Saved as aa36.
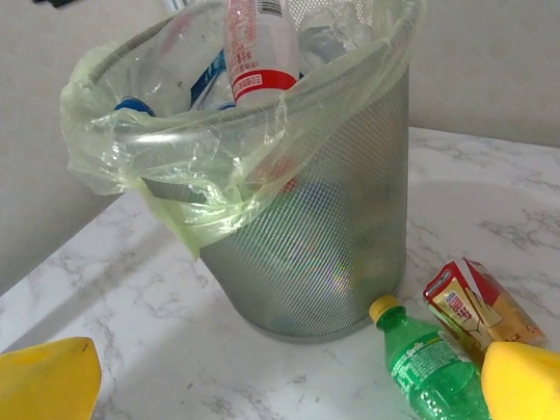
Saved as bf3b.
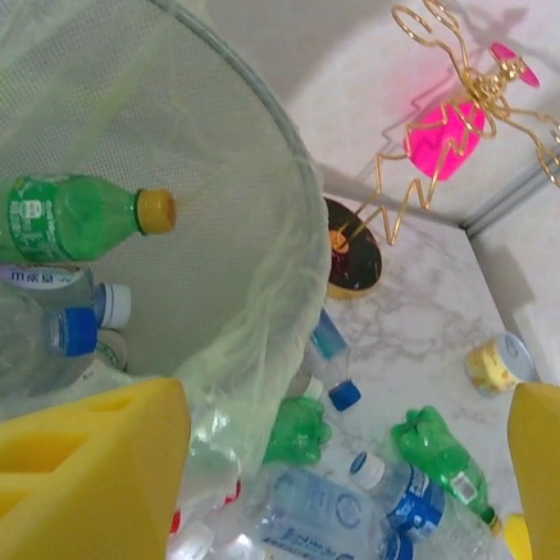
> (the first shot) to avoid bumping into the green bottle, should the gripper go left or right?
Left.
